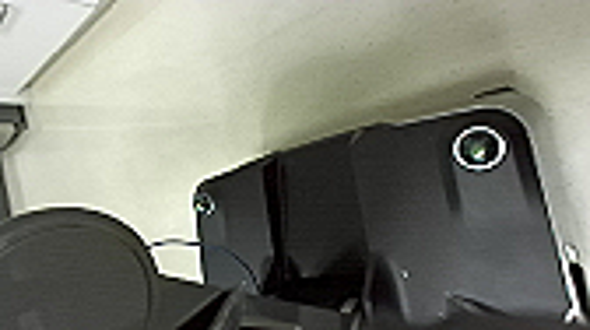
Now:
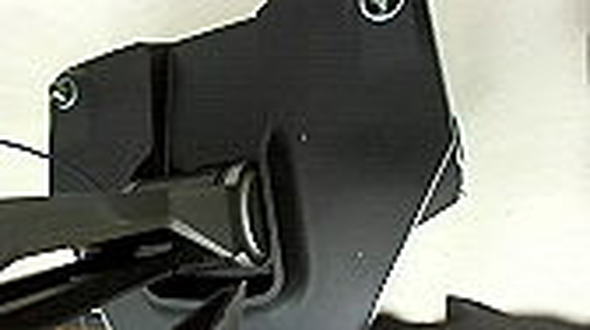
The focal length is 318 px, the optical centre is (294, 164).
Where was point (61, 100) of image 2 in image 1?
[203, 210]
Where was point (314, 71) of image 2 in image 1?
[411, 214]
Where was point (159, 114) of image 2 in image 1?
[276, 224]
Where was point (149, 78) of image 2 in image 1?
[265, 196]
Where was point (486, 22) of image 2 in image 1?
out of view
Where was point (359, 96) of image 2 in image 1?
[460, 244]
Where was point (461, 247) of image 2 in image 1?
out of view
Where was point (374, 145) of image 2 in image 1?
[478, 296]
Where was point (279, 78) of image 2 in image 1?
[377, 217]
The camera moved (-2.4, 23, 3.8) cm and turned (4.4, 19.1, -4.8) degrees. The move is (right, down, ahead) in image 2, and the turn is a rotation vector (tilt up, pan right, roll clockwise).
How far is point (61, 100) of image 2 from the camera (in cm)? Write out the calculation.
In image 1: (203, 210)
Lens distortion: small
Without the rotation = (203, 210) rotated by (-4.4, -19.1, 4.8) degrees = (62, 232)
Parallax in y = 232 − 100 = 132 px
Pixels from centre = 232 − 164 = 68 px
Depth = (focal length × move down − pixels from centre × move ahead) / parallax = (318 × 23 − 68 × 3.8) / 132 = (7314 − 258.4) / 132 = 7055.6 / 132 = 53.5 cm
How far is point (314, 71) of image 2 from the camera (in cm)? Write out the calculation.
In image 1: (411, 214)
Lens distortion: small
Without the rotation = (411, 214) rotated by (-4.4, -19.1, 4.8) degrees = (296, 241)
Parallax in y = 241 − 71 = 170 px
Pixels from centre = 241 − 164 = 77 px
Depth = (focal length × move down − pixels from centre × move ahead) / parallax = (318 × 23 − 77 × 3.8) / 170 = (7314 − 292.6) / 170 = 7021.4 / 170 = 41.3 cm
